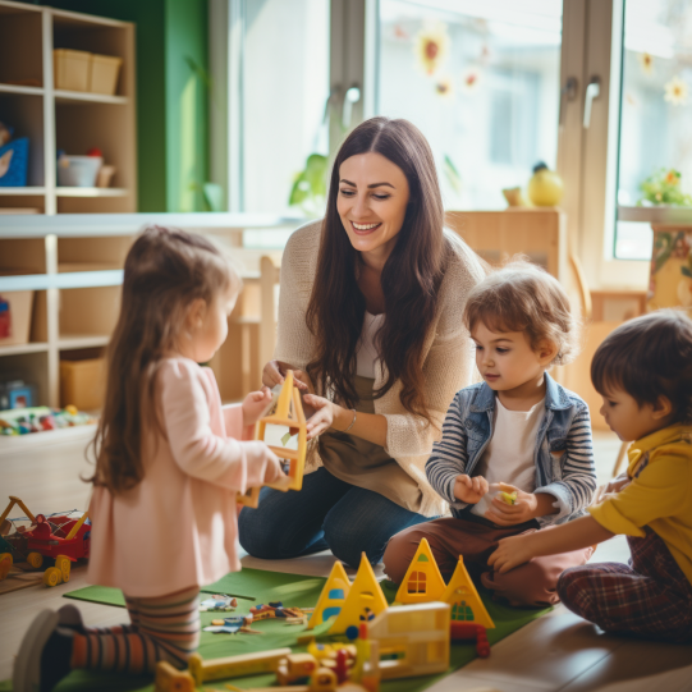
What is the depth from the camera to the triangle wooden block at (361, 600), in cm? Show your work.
Edges: (364, 552), (329, 634)
Real span parallel to the image plane ≈ 14.6 cm
Apparent span = √((364 - 329)² + (634 - 552)²) = 89 px
Focal length ≈ 900 px
Depth = focal length · real span / apparent span = 900 · 14.6 / 89 = 147.6 cm
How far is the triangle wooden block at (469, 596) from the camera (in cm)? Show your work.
Edges: (459, 555), (493, 627)
Real span parallel to the image plane ≈ 13.2 cm
Apparent span = √((493 - 459)² + (627 - 555)²) = 80 px
Depth = focal length · real span / apparent span = 900 · 13.2 / 80 = 148.5 cm
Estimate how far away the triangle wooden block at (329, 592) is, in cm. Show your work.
Edges: (339, 561), (309, 628)
Real span parallel to the image plane ≈ 12.6 cm
Apparent span = √((339 - 309)² + (628 - 561)²) = 73 px
Depth = focal length · real span / apparent span = 900 · 12.6 / 73 = 155.3 cm
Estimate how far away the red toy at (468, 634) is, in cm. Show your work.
Edges: (450, 623), (490, 648)
Real span parallel to the image plane ≈ 7.5 cm
Apparent span = √((490 - 450)² + (648 - 623)²) = 47 px
Depth = focal length · real span / apparent span = 900 · 7.5 / 47 = 143.6 cm
